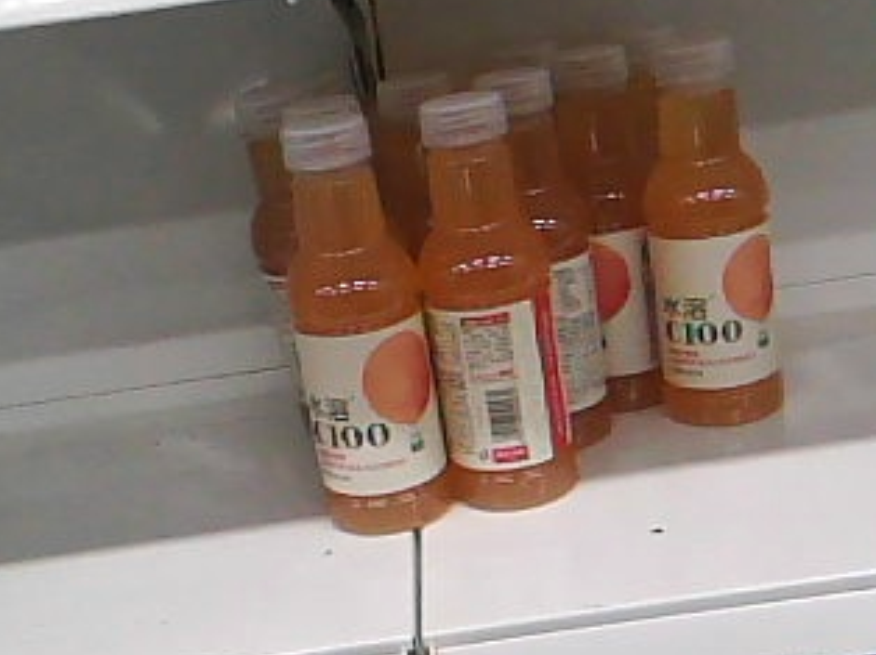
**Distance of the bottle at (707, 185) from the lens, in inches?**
27.4 in

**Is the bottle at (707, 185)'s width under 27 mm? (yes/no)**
No

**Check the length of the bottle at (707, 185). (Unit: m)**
0.197 m

